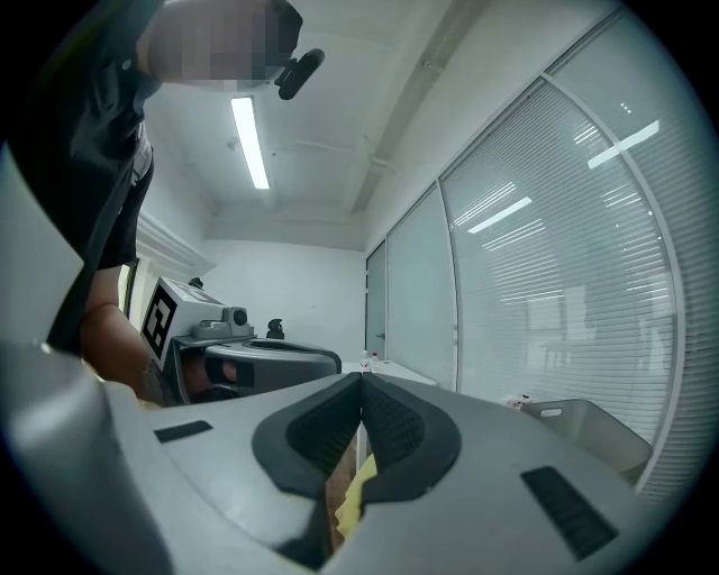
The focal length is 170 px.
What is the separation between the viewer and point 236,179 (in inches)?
84.86

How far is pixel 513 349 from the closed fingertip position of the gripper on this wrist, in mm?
950

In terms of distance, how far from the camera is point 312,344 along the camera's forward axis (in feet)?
8.684

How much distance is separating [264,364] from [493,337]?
1.037 m

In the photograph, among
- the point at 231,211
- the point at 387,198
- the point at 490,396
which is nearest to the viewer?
the point at 490,396

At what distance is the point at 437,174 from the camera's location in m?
1.204

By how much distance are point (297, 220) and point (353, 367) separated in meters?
2.732

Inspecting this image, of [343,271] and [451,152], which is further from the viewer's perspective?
[343,271]

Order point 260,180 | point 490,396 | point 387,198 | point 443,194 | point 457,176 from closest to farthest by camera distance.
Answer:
point 490,396
point 457,176
point 443,194
point 260,180
point 387,198

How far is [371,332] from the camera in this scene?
8.617 feet

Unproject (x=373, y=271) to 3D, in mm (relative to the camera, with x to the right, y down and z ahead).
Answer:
(208, -277, 2756)

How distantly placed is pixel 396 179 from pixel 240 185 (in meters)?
2.567

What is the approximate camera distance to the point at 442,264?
1196 millimetres

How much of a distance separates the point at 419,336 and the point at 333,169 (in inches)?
105.24

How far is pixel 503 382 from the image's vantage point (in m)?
0.647

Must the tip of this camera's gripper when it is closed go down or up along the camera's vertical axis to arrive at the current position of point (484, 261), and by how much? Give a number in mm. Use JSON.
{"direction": "up", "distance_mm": 210}

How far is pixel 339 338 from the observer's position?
9.132ft

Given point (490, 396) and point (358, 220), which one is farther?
point (358, 220)

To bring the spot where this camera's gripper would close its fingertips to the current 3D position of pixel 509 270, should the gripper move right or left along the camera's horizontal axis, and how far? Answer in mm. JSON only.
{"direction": "right", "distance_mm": 756}

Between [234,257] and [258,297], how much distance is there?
866mm

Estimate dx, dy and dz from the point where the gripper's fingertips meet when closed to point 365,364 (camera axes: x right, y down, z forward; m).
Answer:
(0.043, 0.520, 1.105)

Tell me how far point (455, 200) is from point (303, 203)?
2886mm

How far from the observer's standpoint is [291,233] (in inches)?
114.02

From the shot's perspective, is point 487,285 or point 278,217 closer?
point 487,285

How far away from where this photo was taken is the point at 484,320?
826mm

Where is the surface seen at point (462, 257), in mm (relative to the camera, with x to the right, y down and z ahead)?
(672, -202, 1021)

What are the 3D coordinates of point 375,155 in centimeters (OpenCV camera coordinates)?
(22.0, -194.9, 212.1)
